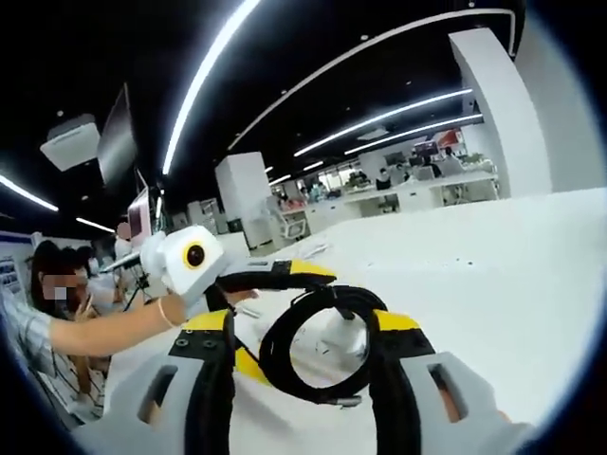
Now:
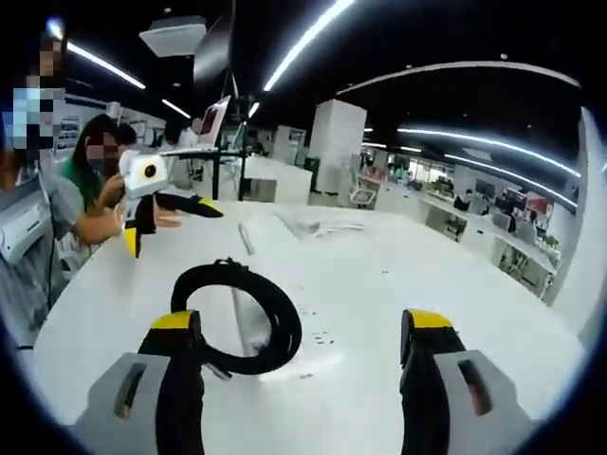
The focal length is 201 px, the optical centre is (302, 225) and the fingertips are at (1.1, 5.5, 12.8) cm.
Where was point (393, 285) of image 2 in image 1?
[386, 268]
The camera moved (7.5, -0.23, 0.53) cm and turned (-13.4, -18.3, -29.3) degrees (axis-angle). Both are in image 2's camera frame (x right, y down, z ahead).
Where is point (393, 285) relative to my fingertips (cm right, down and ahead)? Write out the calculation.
Same point in image 1: (386, 268)
Lens distortion: too large to triangulate
Depth by eye ≈ 33.6 cm
Right of the camera ≈ 16.9 cm
Down from the camera ≈ 11.4 cm
From the fingertips = (right, down, depth) - fingertips = (16.9, 11.4, 33.6) - (1.1, 5.5, 12.8) = (15.8, 5.9, 20.8) cm
Between the fingers? no
